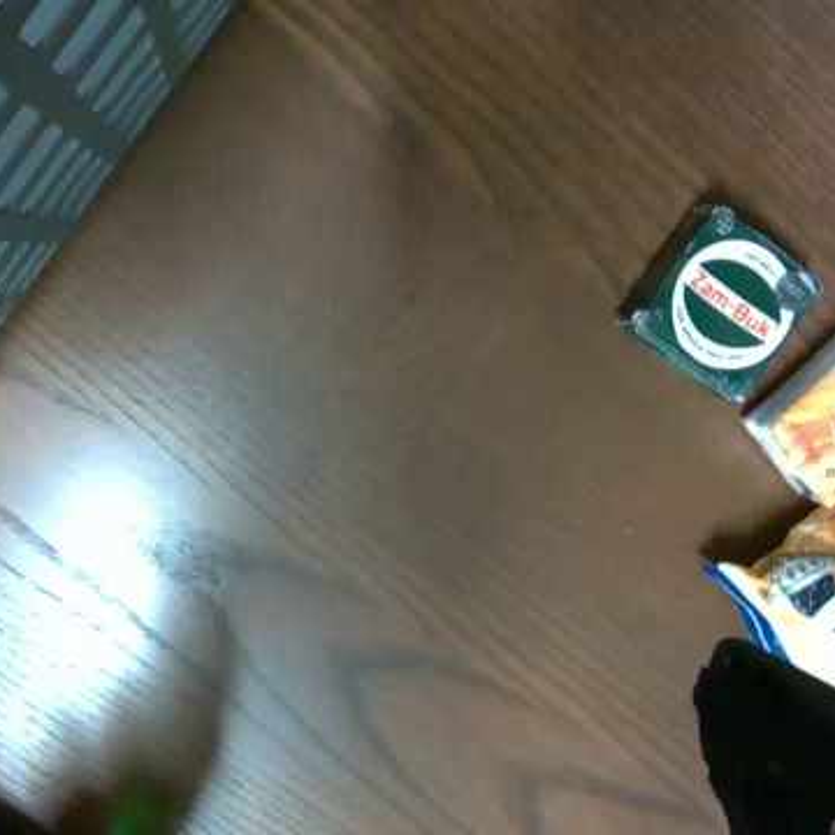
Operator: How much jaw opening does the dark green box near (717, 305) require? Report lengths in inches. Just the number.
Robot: 2.6
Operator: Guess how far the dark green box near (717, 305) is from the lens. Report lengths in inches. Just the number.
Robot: 12.9
